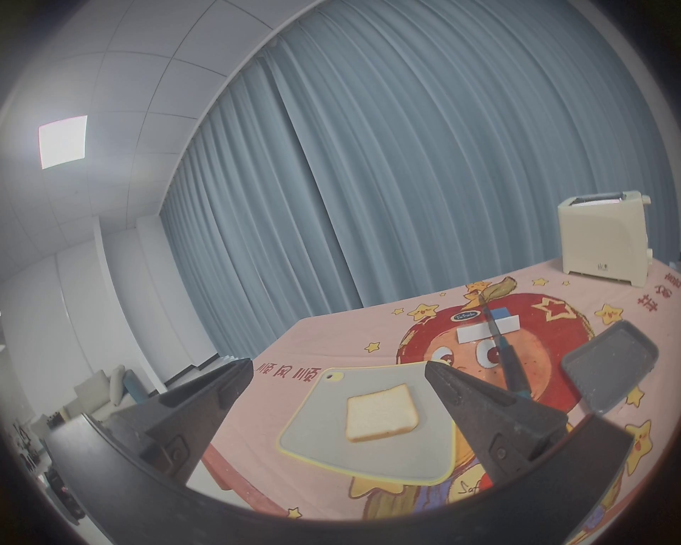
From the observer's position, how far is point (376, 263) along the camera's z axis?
107.3 centimetres

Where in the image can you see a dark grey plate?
(609, 366)

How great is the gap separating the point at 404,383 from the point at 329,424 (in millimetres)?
131

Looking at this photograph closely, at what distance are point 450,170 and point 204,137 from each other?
2.300 meters

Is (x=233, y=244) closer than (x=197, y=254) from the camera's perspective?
Yes

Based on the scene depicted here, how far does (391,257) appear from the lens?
3.402 feet

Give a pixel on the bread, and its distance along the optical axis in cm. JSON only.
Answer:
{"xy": [380, 414], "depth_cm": 21.3}

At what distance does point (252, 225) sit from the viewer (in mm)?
1407

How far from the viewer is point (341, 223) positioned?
106.7cm

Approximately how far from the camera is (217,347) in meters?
2.693

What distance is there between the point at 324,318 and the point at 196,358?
10.951ft

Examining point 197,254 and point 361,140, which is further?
point 197,254

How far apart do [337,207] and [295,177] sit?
355mm

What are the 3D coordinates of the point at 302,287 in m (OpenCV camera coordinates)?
(-0.288, 0.116, 1.388)

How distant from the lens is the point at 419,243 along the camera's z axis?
0.931 m

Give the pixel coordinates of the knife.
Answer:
(505, 348)

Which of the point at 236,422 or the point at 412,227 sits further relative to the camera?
the point at 412,227

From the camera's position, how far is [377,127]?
81.9 centimetres

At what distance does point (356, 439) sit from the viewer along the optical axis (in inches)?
7.39

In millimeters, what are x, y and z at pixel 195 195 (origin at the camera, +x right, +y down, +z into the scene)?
(-1682, -896, 1700)
